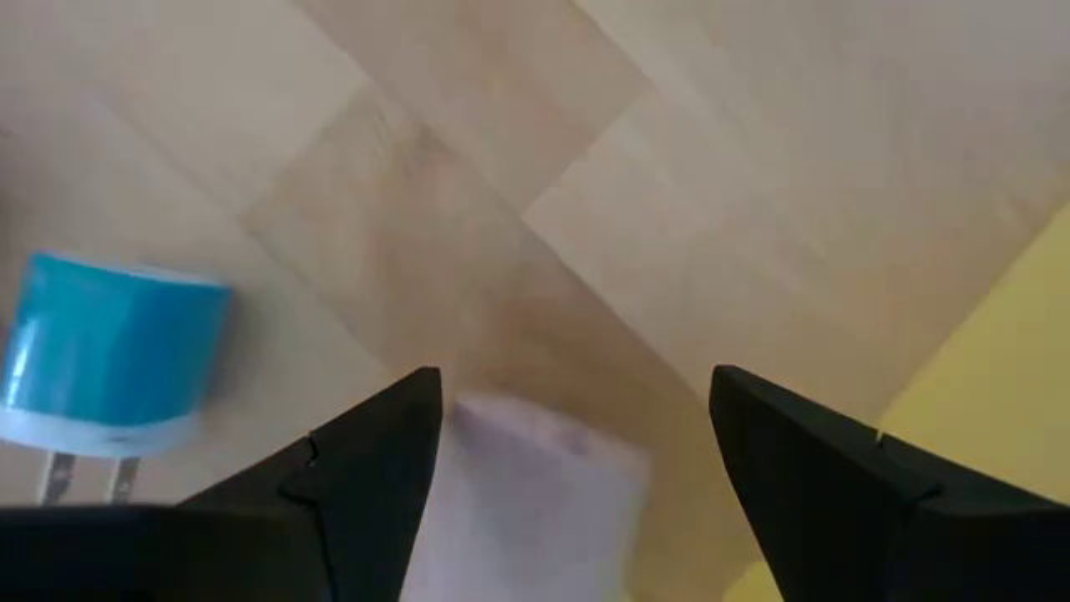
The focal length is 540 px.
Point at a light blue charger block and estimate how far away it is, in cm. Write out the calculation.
Pixel: (117, 326)
Opposite edges: (89, 455), (128, 270)
Size in the image = sqrt((128 - 89)**2 + (455 - 270)**2) = 189 px
Real size ~ 3.5 cm
Depth = focal length * real size / size in the image = 540 * 3.5 / 189 = 10.0 cm
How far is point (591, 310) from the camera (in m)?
0.131
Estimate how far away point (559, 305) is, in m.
0.131
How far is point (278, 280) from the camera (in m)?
0.127
